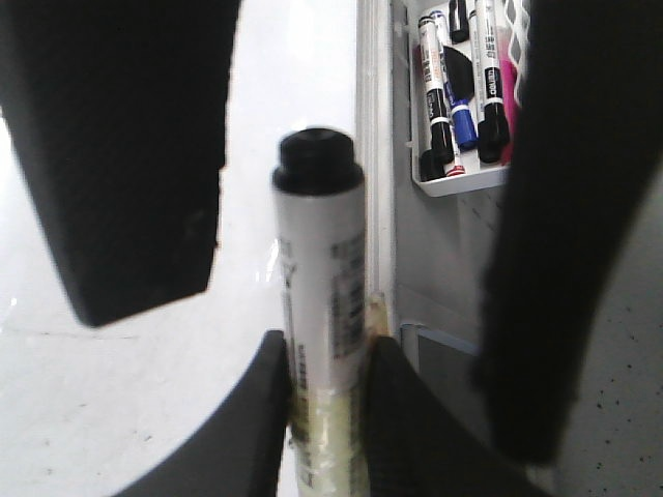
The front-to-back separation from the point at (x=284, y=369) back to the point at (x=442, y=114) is 0.341 m.
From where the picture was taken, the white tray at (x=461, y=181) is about 0.403 m away.
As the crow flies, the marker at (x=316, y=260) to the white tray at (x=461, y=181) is 0.336 m.
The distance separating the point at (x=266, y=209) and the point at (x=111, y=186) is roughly 0.157 m.
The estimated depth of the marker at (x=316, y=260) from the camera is 0.087 m.
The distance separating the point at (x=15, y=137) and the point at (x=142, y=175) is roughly 0.016 m.
